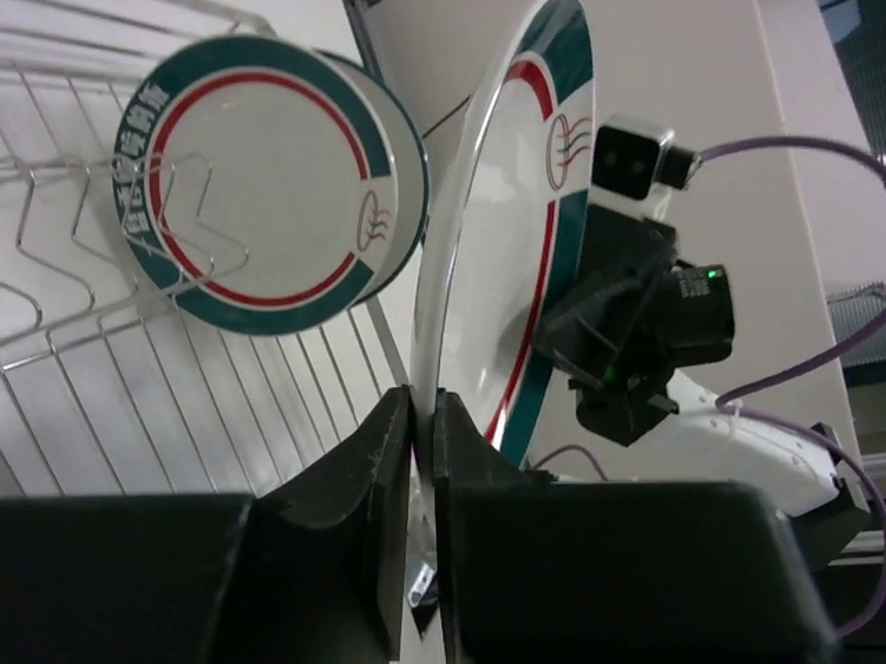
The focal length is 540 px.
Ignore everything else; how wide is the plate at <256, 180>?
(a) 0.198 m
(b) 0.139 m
a
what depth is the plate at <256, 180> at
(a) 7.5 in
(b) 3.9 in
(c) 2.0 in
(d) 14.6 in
d
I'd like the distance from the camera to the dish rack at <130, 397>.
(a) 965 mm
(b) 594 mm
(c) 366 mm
c
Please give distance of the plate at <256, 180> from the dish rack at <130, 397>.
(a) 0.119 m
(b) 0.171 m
b
